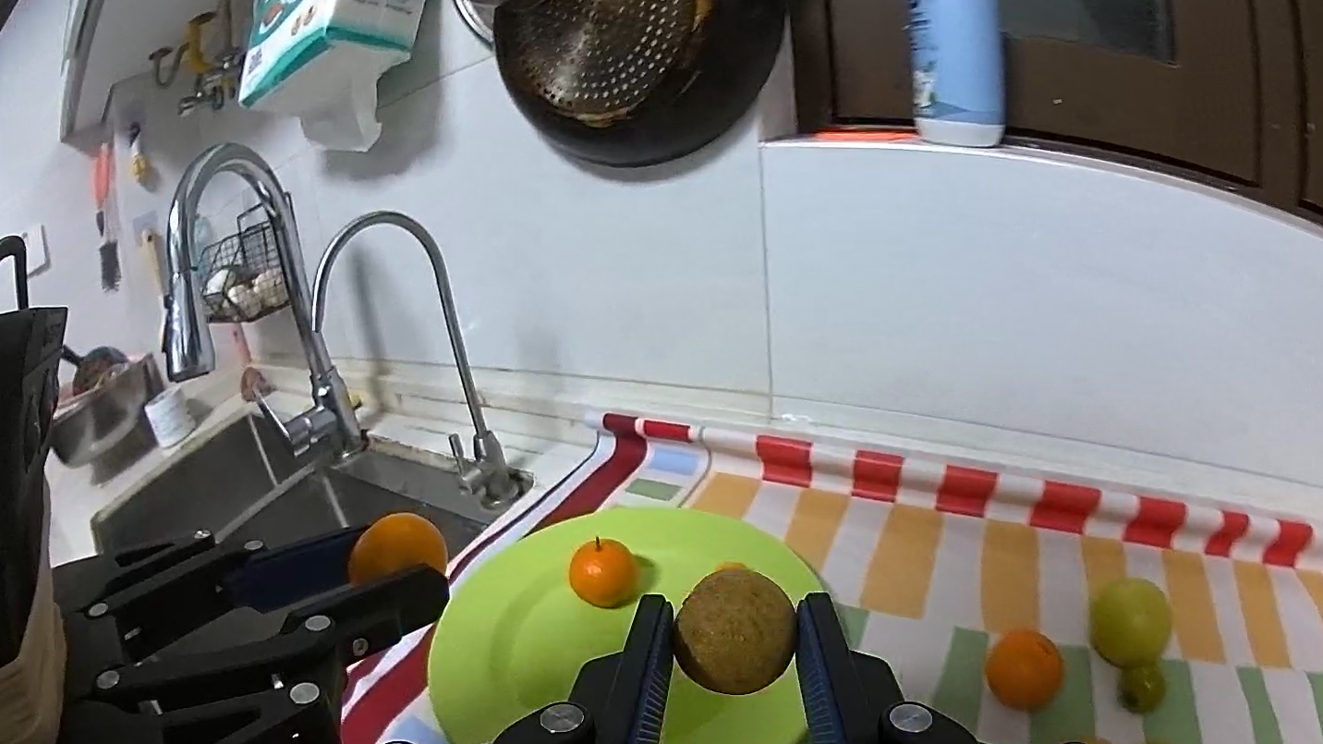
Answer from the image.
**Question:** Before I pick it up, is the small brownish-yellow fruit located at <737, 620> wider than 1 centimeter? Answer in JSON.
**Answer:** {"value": true}

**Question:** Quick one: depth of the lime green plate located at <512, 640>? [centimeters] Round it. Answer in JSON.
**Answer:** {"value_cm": 30}

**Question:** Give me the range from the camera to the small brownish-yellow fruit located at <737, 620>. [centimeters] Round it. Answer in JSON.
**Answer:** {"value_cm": 11}

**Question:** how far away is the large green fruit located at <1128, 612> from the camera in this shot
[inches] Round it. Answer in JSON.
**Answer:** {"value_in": 10}

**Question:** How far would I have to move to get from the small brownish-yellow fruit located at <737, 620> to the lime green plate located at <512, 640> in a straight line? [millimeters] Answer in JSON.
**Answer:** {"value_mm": 237}

